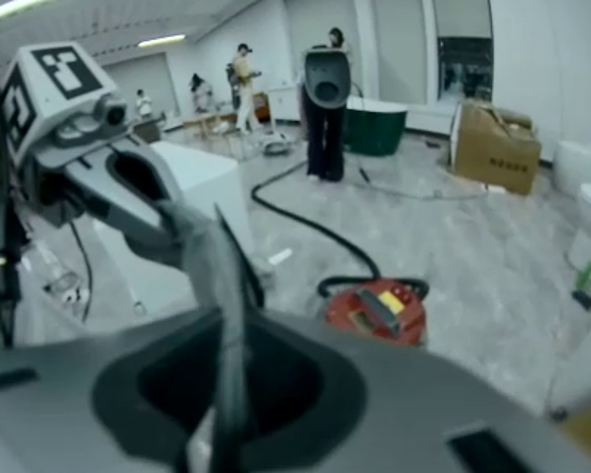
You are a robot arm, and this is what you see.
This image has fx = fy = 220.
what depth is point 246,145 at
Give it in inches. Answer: It's about 129.2 in away.
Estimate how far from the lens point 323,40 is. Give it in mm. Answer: I'd say 3075 mm.
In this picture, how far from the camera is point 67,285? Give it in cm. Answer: The camera is 102.2 cm from point 67,285.
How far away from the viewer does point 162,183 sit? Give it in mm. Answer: Roughly 165 mm.
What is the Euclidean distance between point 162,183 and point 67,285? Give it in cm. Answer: 170.6 cm or so.
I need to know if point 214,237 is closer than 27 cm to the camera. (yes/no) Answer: Yes.
